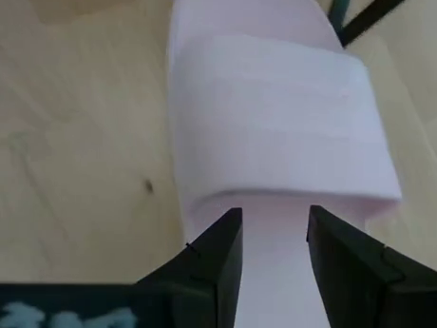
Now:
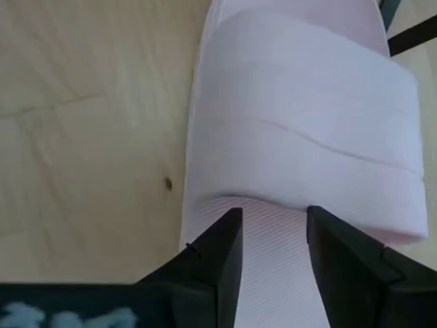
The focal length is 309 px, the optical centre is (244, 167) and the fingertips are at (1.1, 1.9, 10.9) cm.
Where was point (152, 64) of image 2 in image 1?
[126, 85]
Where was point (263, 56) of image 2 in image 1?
[224, 70]
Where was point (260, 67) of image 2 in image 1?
[223, 79]
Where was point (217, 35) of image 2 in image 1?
[179, 60]
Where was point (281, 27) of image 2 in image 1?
[236, 44]
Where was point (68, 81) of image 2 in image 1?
[51, 107]
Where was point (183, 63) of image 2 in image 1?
[155, 81]
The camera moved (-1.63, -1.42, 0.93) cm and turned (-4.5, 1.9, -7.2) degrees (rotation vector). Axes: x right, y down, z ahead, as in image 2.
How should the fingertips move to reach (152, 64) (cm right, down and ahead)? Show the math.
In image 1: (126, 85)
Lens distortion: small
With the camera's turn undone = (126, 85) rotated by (4.5, -1.9, 7.2) degrees = (124, 42)
Disparity in x = 124 - 152 = -28 px
Pixels from centre = 124 - 244 = -120 px
Depth = (focal length · move right - pixels from centre · move ahead) / disparity = (309 · (-1.63) - (-120) · 0.93) / (-28) = (-503.67 - (-111.6)) / (-28) = -392.07 / (-28) = 14.0 cm
Right of the camera = (x - centre x) · depth / focal length = (152 - 244) · 14.0 / 309 = -4.2 cm
Down from the camera = (y - centre y) · depth / focal length = (64 - 167) · 14.0 / 309 = -4.7 cm
Offset = (right, down, depth) - fingertips = (-4.2, -4.7, 14.0) - (1.1, 1.9, 10.9) = (-5.3, -6.6, 3.1) cm
Between the fingers? no
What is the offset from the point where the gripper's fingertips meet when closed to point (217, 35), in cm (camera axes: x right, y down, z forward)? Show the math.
In image 1: (179, 60)
Lens distortion: small
With the camera's turn undone = (179, 60) rotated by (4.5, -1.9, 7.2) degrees = (182, 23)
Disparity in x = 182 - 217 = -35 px
Pixels from centre = 182 - 244 = -62 px
Depth = (focal length · move right - pixels from centre · move ahead) / disparity = (309 · (-1.63) - (-62) · 0.93) / (-35) = (-503.67 - (-57.66)) / (-35) = -446.01 / (-35) = 12.7 cm
Right of the camera = (x - centre x) · depth / focal length = (217 - 244) · 12.7 / 309 = -1.1 cm
Down from the camera = (y - centre y) · depth / focal length = (35 - 167) · 12.7 / 309 = -5.4 cm
Offset = (right, down, depth) - fingertips = (-1.1, -5.4, 12.7) - (1.1, 1.9, 10.9) = (-2.2, -7.3, 1.8) cm
Between the fingers? no
